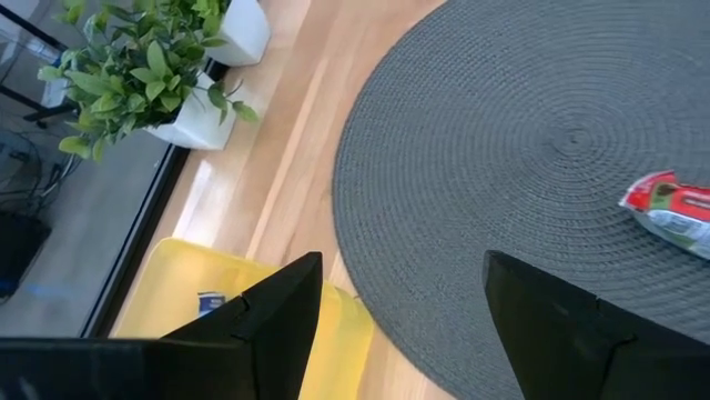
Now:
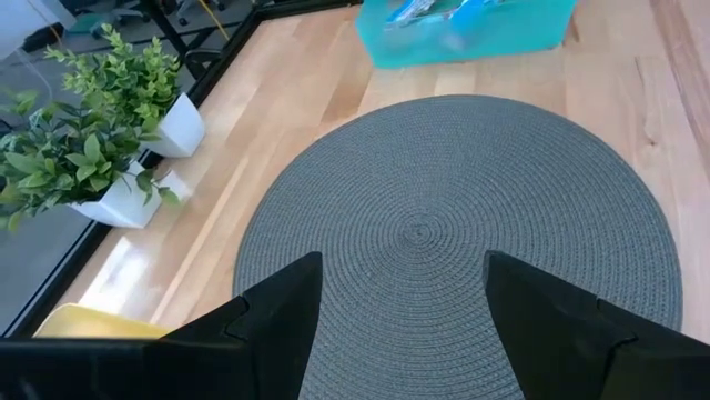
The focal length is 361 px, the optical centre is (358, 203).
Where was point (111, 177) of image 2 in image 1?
[181, 93]
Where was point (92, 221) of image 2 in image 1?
[170, 145]
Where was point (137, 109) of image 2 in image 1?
[194, 6]
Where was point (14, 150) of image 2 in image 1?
[78, 69]
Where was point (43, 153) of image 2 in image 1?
[107, 71]
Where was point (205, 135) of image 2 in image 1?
[271, 35]
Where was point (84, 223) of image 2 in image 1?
[164, 147]
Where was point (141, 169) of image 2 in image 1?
[210, 82]
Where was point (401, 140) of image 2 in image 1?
[533, 14]
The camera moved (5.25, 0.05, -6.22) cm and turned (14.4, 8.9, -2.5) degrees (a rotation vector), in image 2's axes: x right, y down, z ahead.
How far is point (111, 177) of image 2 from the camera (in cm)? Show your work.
In image 1: (181, 93)
Lens distortion: small
Corrected for the turn = (181, 93) rotated by (-14.4, -8.9, 2.5) degrees = (119, 172)
Disparity in x = 119 - 111 = 8 px, too small to triangulate
Estimated depth ≈ 38.5 cm
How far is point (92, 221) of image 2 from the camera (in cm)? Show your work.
In image 1: (170, 145)
Lens distortion: small
Corrected for the turn = (170, 145) rotated by (-14.4, -8.9, 2.5) degrees = (96, 225)
Disparity in x = 96 - 92 = 4 px, too small to triangulate
Estimated depth ≈ 44.8 cm
